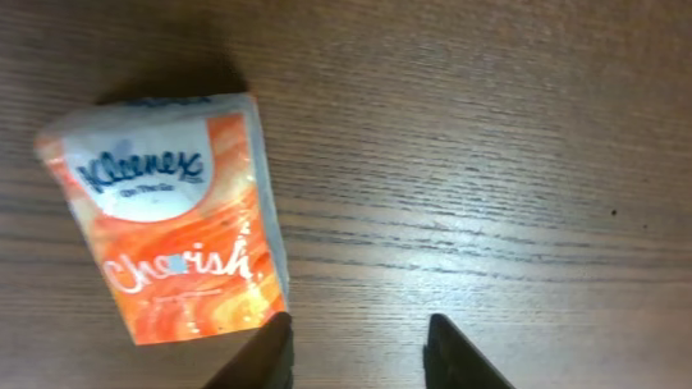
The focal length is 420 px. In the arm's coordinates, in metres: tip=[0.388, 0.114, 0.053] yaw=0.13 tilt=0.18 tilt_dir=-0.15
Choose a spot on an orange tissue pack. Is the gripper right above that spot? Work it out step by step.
Orange tissue pack: at (154, 160)
Going straight down, the gripper lands at: (327, 200)
Error right in the image ≈ -0.044 m
Error up in the image ≈ 0.033 m
Image right, in the arm's axes = (cos(yaw), sin(yaw)) = (cos(0.13), sin(0.13)) = (0.992, 0.130)
Image up, in the arm's axes = (-sin(yaw), cos(yaw)) = (-0.130, 0.992)
Move = error right × image right + error up × image up = -0.044 × (0.992, 0.130) + 0.033 × (-0.130, 0.992) = (-0.048, 0.027) m
Target = tip + move = (0.388, 0.114) + (-0.048, 0.027) = (0.340, 0.141) m
Distance to move = √((-0.048)² + 0.027²) = 0.055 m
Lined up (within 0.02 m)? 0.055 ≥ 0.02, so no
